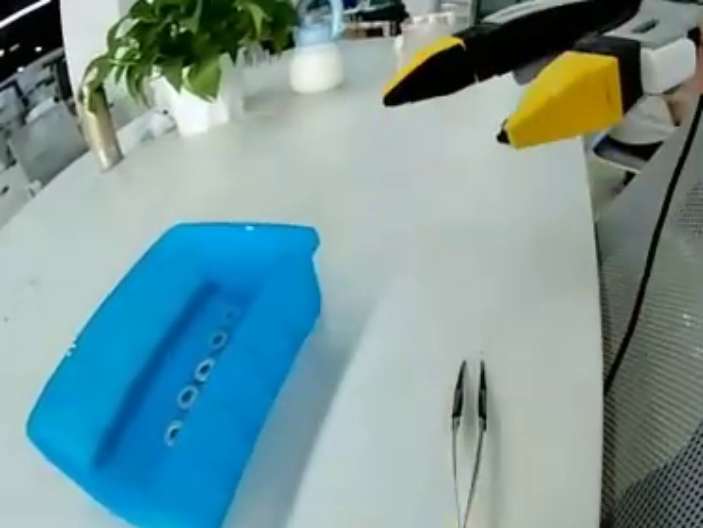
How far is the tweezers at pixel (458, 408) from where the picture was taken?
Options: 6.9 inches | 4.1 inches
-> 6.9 inches
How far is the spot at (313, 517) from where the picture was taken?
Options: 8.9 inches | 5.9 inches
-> 5.9 inches
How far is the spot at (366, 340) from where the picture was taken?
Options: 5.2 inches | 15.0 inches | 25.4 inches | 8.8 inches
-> 8.8 inches
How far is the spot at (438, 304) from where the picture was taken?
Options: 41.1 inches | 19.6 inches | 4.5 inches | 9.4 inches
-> 9.4 inches
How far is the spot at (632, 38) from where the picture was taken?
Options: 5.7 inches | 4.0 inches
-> 4.0 inches
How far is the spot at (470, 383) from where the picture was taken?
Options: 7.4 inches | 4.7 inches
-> 7.4 inches
